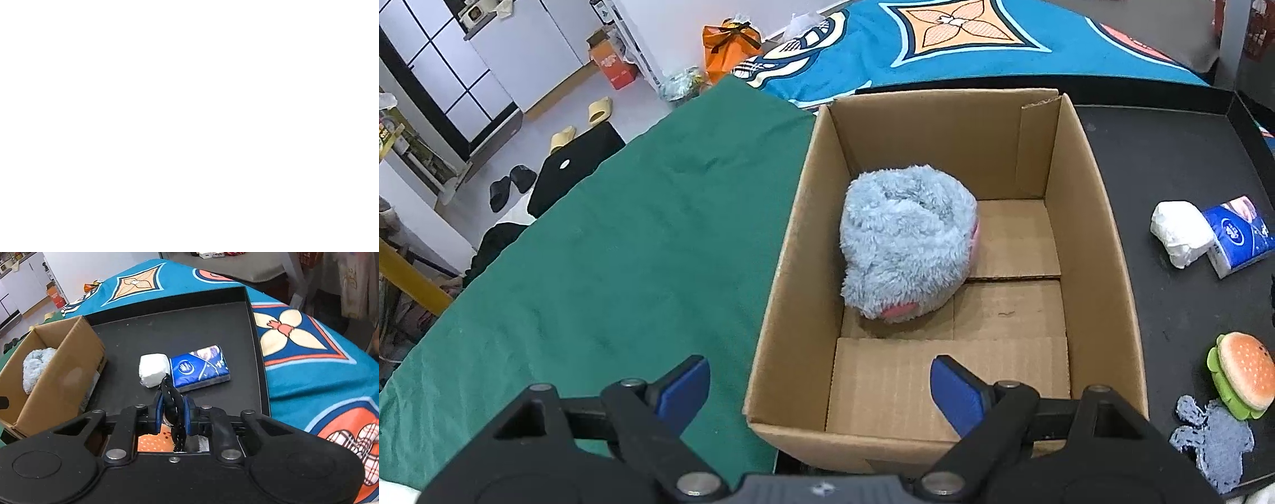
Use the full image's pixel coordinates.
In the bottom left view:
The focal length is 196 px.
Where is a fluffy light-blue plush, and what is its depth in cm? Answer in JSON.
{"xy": [36, 365], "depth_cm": 26.2}
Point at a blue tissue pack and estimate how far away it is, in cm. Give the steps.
Position in the image: (199, 368)
Edges: (194, 351), (204, 387)
Apparent size = sqrt((204 - 194)**2 + (387 - 351)**2) = 37 px
True size ~ 5.0 cm
Distance from the camera = focal length * true size / apparent size = 196 * 5.0 / 37 = 26.5 cm
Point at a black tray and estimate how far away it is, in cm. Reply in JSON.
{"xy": [174, 329], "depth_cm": 34.0}
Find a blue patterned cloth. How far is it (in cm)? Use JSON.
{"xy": [308, 346], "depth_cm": 24.0}
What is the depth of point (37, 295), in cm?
210.5
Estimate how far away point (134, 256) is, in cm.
152.8
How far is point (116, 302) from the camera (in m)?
0.506
